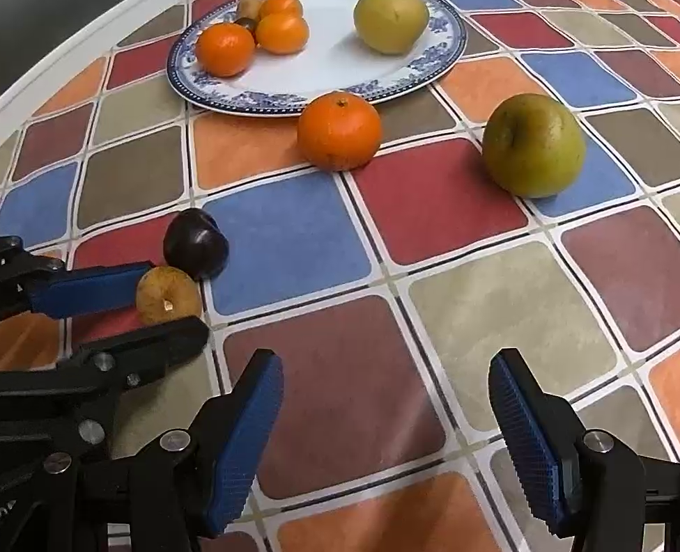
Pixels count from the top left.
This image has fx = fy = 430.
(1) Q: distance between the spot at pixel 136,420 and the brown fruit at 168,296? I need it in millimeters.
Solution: 52
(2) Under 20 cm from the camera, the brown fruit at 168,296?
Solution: Yes.
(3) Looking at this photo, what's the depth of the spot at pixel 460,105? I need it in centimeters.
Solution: 23.1
